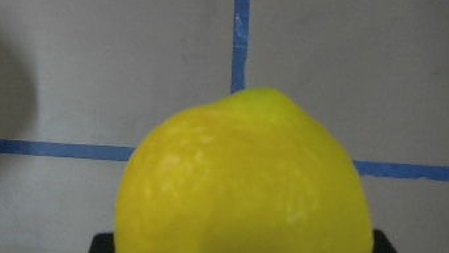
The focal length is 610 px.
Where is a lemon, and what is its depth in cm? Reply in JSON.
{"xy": [244, 232], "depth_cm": 12.6}
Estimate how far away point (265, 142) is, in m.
0.138
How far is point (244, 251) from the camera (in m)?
0.126
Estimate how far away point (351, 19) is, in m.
0.385
